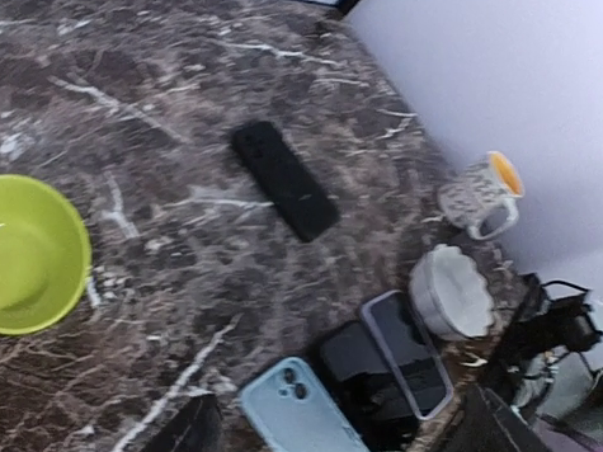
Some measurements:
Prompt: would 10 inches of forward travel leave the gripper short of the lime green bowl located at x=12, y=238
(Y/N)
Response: N

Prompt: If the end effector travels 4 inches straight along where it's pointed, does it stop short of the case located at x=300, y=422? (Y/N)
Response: Y

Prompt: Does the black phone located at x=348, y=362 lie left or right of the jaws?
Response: Right

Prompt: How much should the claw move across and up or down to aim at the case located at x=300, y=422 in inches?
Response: Left by 1.3 inches and down by 9.7 inches

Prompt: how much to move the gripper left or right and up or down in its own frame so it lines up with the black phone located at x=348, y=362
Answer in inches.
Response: Right by 0.4 inches and down by 9.5 inches

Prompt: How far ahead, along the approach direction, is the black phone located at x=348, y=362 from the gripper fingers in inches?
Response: 9.5 inches

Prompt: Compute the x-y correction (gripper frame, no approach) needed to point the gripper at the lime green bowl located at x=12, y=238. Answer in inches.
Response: Left by 9.6 inches and down by 2.2 inches

